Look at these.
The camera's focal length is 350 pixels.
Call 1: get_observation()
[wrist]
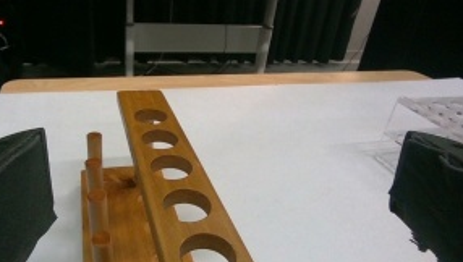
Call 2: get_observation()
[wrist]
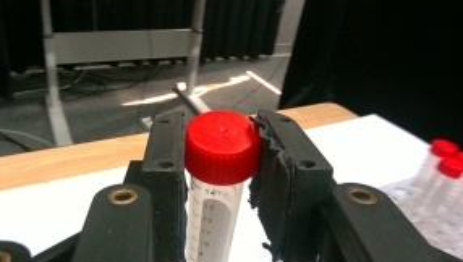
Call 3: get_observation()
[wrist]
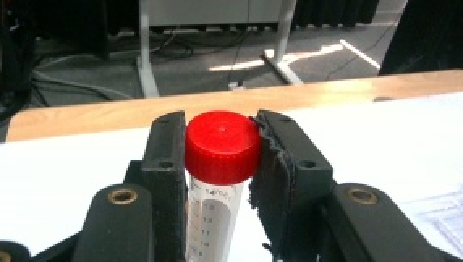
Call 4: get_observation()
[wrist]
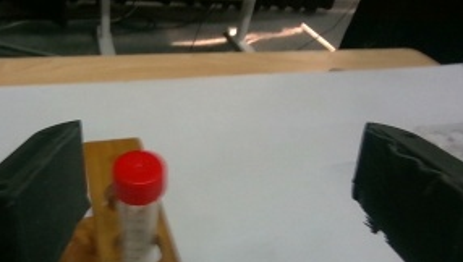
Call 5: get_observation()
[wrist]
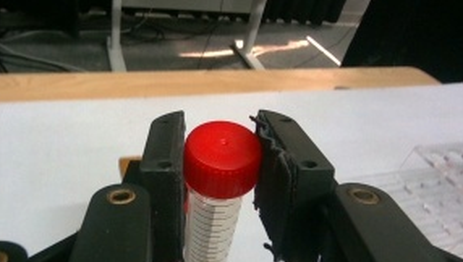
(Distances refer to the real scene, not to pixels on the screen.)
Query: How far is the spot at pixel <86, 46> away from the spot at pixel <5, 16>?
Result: ~0.53 metres
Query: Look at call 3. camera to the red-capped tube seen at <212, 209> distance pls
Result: ~0.11 metres
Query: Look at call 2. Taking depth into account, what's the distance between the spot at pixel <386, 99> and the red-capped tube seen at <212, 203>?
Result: ~1.35 metres
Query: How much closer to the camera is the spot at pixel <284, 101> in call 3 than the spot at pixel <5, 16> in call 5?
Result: 1.25 metres
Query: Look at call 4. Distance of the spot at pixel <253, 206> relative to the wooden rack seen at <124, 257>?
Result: ~0.17 metres
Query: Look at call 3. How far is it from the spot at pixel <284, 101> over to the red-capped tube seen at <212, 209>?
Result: ~0.46 metres
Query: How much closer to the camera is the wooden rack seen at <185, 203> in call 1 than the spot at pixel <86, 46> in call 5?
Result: 1.59 metres
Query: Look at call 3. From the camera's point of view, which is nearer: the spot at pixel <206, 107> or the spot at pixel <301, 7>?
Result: the spot at pixel <206, 107>
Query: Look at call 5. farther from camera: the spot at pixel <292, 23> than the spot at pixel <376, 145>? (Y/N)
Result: Y
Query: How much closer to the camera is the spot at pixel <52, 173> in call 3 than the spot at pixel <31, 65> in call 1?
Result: 1.55 metres
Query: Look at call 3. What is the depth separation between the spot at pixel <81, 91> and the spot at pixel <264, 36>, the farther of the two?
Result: ~0.76 metres
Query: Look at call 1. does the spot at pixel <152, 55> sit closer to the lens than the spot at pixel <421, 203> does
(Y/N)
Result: N
